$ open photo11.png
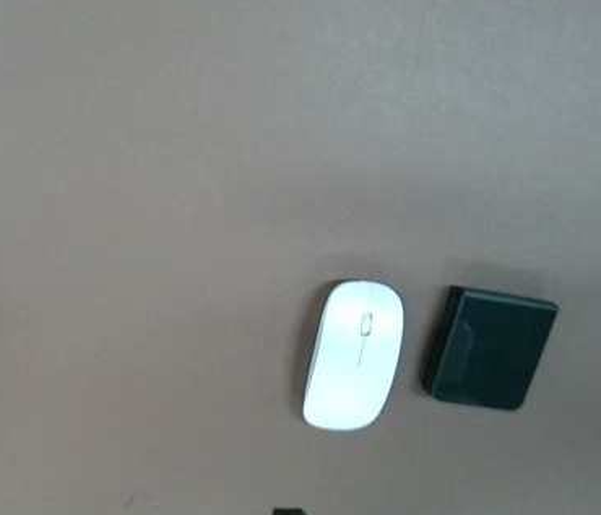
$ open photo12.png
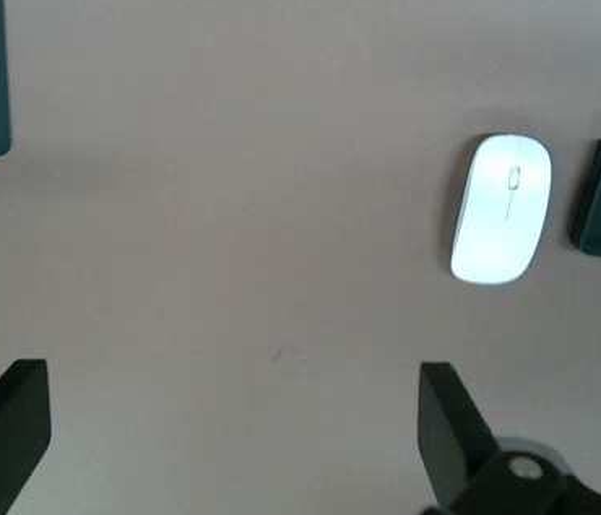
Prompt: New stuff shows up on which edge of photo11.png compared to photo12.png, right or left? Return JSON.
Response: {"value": "right"}

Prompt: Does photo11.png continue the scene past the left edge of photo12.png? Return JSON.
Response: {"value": "no"}

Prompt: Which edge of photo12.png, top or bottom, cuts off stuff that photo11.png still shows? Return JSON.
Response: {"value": "top"}

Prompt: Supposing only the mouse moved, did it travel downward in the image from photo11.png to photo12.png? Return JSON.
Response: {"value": "no"}

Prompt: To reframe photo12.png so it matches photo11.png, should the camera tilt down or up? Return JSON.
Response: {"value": "up"}

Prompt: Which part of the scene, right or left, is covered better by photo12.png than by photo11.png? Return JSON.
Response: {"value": "left"}

